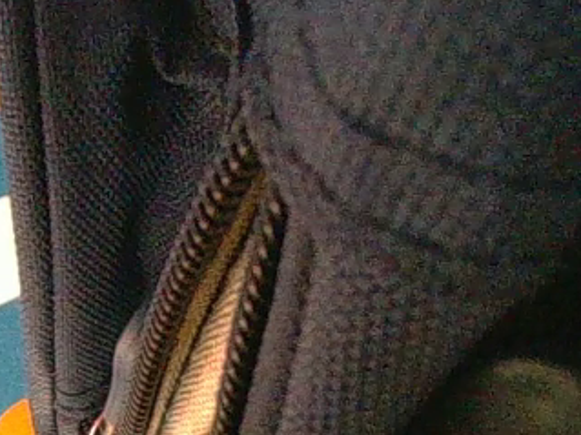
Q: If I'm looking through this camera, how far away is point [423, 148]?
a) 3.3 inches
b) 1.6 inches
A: b) 1.6 inches
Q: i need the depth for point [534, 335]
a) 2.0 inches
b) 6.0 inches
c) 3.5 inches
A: a) 2.0 inches
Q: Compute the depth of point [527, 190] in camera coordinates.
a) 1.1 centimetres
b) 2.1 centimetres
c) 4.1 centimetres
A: c) 4.1 centimetres
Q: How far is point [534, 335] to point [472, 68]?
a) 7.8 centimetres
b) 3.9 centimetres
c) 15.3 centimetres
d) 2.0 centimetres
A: d) 2.0 centimetres
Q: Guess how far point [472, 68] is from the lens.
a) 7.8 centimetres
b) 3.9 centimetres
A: b) 3.9 centimetres
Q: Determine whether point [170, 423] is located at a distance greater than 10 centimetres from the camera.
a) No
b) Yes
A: a) No
